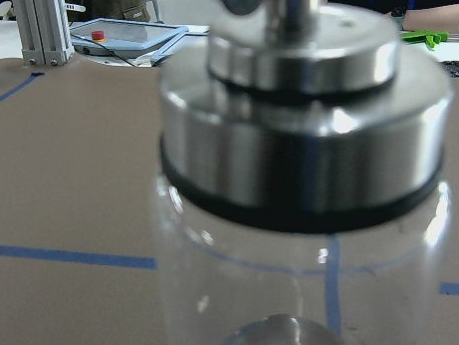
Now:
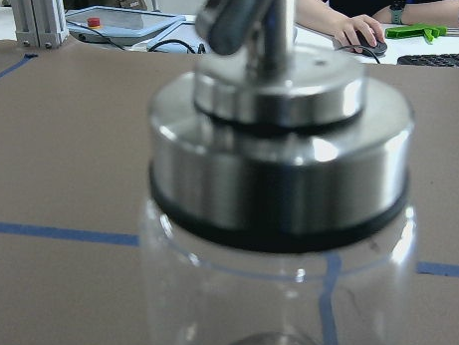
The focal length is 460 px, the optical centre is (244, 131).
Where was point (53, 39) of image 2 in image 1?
[58, 56]
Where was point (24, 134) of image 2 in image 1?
[32, 155]
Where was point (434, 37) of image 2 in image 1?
[436, 43]
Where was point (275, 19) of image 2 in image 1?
moved
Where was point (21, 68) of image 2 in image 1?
[27, 87]
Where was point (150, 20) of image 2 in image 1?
[154, 32]
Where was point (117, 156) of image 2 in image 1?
[124, 176]
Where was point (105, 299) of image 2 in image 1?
[114, 323]
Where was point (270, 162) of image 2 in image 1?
moved
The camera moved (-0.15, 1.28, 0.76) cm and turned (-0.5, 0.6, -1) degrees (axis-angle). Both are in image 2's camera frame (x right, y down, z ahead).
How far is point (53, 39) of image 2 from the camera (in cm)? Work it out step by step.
In image 1: (58, 56)
Lens distortion: small
Corrected for the turn = (58, 56) rotated by (0.5, -0.6, 1) degrees = (53, 48)
Parallax in y = 48 − 39 = 9 px, too small to triangulate
Depth ≈ 64.6 cm
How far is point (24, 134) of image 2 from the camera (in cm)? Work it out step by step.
In image 1: (32, 155)
Lens distortion: small
Corrected for the turn = (32, 155) rotated by (0.5, -0.6, 1) degrees = (26, 147)
Parallax in y = 147 − 134 = 13 px
Pixels from centre = 147 − 131 = 16 px
Depth = (focal length × move down − pixels from centre × move ahead) ÷ parallax = (460 × 1.28 − 16 × 0.76) ÷ 13 = (588.8 − 12.16) ÷ 13 = 576.64 ÷ 13 = 44.4 cm
